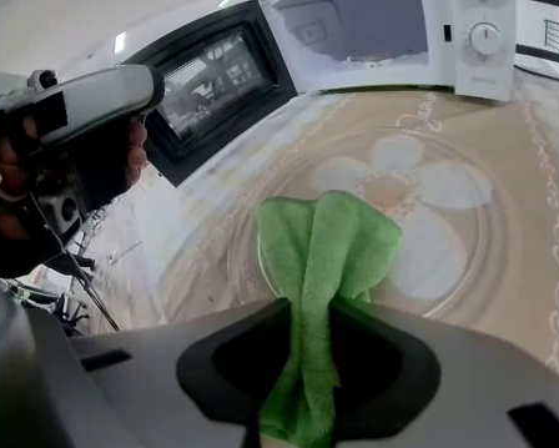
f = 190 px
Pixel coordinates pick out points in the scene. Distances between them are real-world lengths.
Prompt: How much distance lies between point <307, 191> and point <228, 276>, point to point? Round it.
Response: That's roughly 12 centimetres.

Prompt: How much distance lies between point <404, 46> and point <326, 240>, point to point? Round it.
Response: That's roughly 53 centimetres.

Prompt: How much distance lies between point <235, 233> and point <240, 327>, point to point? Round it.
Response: That's roughly 14 centimetres.

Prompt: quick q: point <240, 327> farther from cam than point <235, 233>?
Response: Nope

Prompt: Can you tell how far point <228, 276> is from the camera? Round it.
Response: Roughly 18 centimetres.

